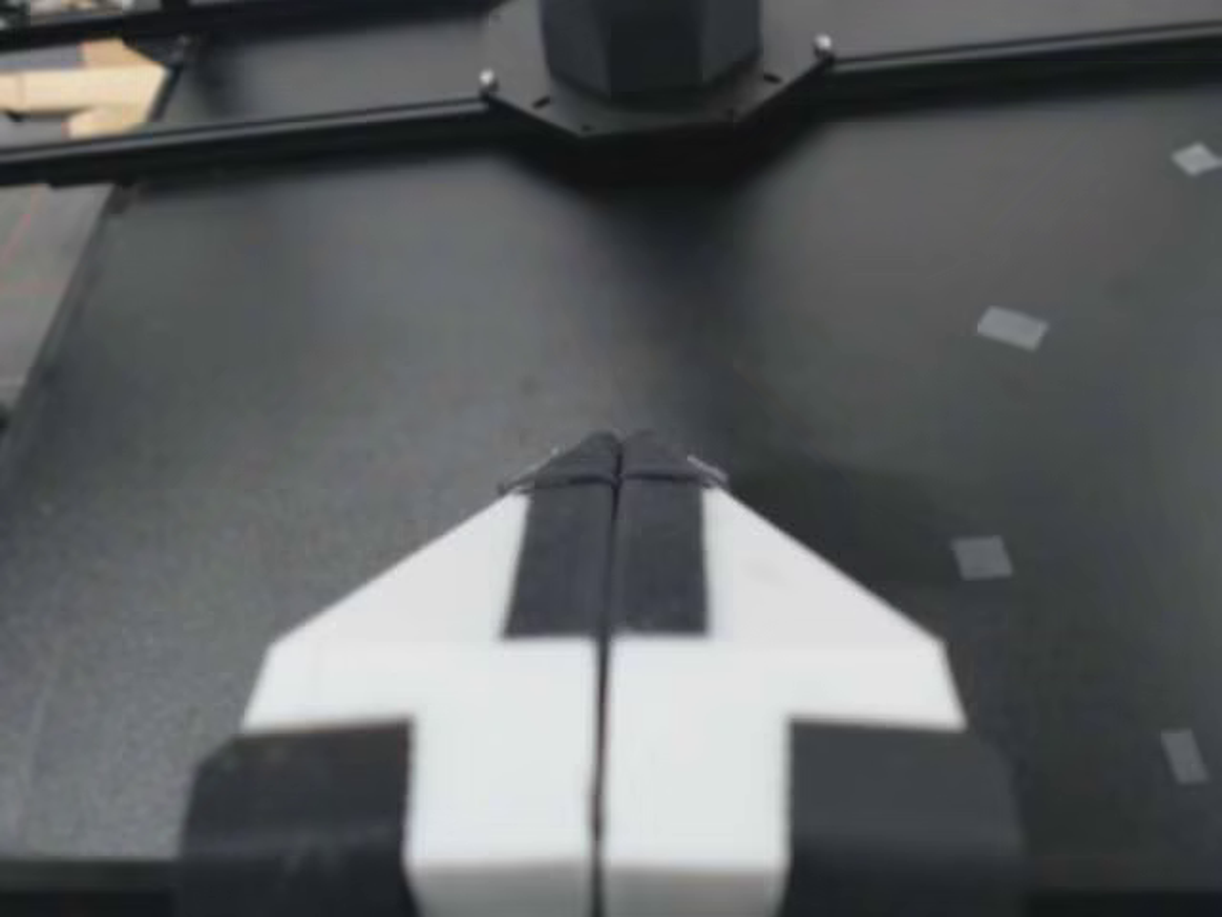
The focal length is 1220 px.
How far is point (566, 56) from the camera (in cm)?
67.2
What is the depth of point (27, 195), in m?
0.75
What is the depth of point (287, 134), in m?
0.71
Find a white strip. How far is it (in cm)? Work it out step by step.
Position in the image: (1186, 763)
Edge pixels: (1175, 730), (1193, 785)
Span in the image = sqrt((1193 - 1175)**2 + (785 - 730)**2) = 58 px
True span ~ 1.9 cm
Distance = focal length * true span / span in the image = 1220 * 1.9 / 58 = 40.0 cm
